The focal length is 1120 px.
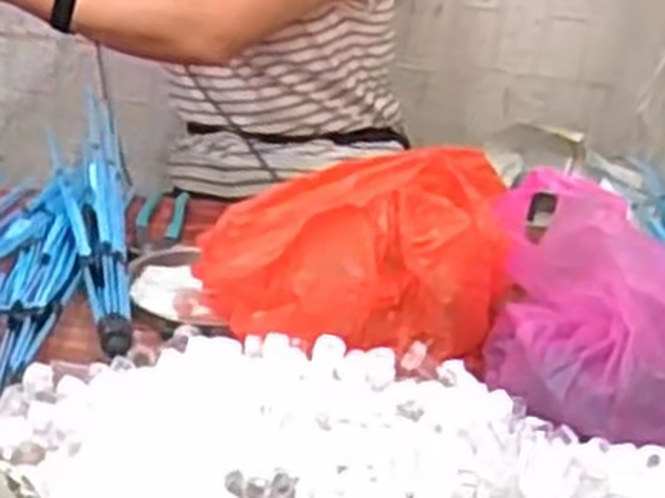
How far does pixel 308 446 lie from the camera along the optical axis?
708 mm

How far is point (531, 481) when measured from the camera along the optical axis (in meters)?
0.691

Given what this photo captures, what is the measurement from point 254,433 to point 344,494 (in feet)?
0.245

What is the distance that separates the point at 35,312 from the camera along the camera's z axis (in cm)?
85.4

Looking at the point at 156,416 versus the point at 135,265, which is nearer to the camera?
the point at 156,416

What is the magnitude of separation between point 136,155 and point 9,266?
90.3cm

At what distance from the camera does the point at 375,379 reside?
0.808 metres

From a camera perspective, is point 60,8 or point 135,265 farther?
point 60,8

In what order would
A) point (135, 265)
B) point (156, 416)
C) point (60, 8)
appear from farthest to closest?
1. point (60, 8)
2. point (135, 265)
3. point (156, 416)

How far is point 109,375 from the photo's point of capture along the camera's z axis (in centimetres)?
78.3

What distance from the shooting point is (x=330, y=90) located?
1.429 meters

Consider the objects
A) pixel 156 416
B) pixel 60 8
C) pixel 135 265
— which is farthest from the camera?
pixel 60 8

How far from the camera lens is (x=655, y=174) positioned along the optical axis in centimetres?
162.6

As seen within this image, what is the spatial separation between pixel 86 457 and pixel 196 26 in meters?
0.651

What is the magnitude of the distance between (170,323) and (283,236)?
0.117 metres

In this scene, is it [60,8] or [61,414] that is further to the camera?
[60,8]

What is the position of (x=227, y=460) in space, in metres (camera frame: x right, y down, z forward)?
(-0.065, 0.131, 0.687)

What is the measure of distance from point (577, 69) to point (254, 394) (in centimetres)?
132.1

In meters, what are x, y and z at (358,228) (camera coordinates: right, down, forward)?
(0.020, -0.015, 0.872)

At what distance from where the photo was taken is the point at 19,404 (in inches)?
29.37

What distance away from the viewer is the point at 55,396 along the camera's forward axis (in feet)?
2.500

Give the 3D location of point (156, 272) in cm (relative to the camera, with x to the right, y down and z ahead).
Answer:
(-15.1, 2.1, 96.8)

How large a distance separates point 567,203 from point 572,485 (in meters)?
0.240
